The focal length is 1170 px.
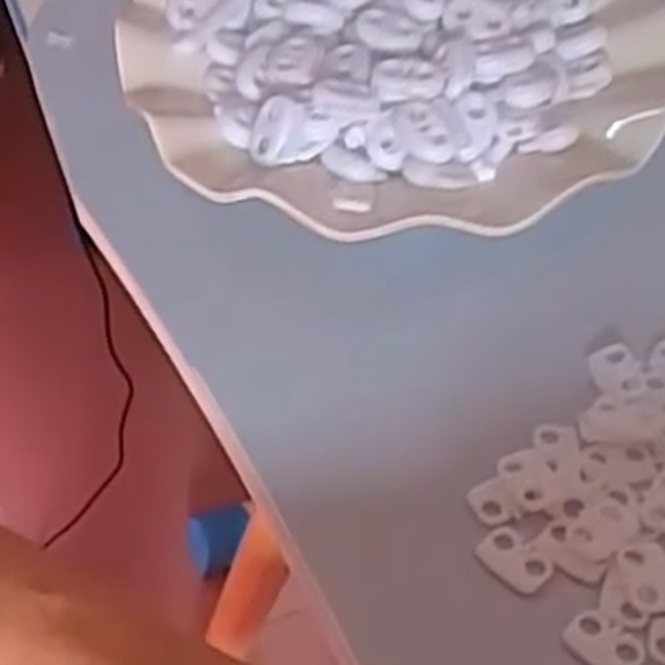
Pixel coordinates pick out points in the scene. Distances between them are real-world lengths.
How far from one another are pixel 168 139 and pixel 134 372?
24.11 inches

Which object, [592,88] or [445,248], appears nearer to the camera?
[445,248]

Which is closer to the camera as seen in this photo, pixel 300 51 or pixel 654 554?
pixel 654 554

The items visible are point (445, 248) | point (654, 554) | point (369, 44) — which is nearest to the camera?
point (654, 554)

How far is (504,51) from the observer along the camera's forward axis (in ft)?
1.228

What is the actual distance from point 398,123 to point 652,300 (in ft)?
0.298

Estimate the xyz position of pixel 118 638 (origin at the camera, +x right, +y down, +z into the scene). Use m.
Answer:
(-0.047, 0.066, 0.249)

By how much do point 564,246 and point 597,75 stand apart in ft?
0.237

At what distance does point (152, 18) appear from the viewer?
1.319ft

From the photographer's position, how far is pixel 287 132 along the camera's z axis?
1.175ft

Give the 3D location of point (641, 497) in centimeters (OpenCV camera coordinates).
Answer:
(7.8, 4.2, 30.0)

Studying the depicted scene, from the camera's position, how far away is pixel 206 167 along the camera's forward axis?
1.162 ft

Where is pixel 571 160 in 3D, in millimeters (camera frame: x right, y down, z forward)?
(72, -52, 363)

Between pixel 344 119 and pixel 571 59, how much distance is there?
80 millimetres

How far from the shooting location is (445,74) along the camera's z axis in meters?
0.365

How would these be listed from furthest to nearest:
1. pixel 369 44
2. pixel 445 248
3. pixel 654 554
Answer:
pixel 369 44
pixel 445 248
pixel 654 554

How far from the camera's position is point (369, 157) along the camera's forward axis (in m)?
0.361

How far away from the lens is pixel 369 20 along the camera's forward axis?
15.09 inches

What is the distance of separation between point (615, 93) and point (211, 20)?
0.439 ft

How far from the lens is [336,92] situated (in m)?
0.362

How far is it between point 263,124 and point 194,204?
4.2 centimetres

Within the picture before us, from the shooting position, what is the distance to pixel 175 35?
0.392 metres

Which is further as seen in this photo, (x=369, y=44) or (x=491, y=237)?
(x=369, y=44)
